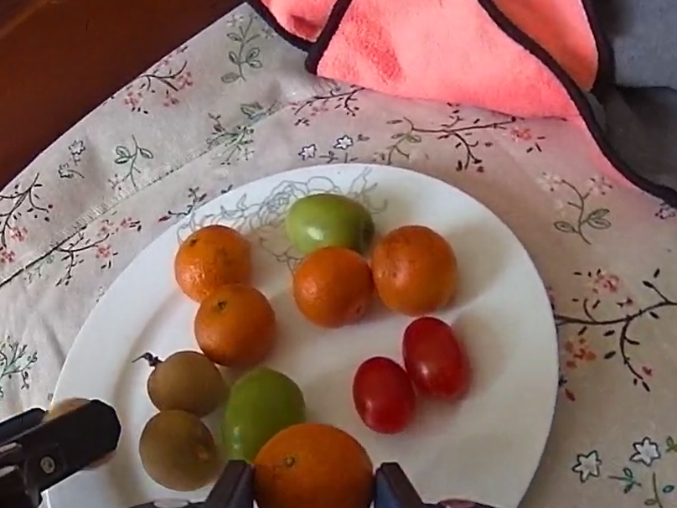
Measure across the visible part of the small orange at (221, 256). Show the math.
Real size ≈ 3.3 cm
Opposite edges: (174, 275), (249, 246)
Size in the image = √((249 - 174)² + (275 - 246)²) = 80 px
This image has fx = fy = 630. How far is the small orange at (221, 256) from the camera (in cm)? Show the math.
Depth = focal length · real size / size in the image = 630 · 3.3 / 80 = 26.0 cm
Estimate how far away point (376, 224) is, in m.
0.249
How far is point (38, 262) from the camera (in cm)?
35.8
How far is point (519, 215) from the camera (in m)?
0.238
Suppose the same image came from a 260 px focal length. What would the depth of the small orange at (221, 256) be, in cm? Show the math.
Depth = focal length · real size / size in the image = 260 · 3.3 / 80 = 10.7 cm
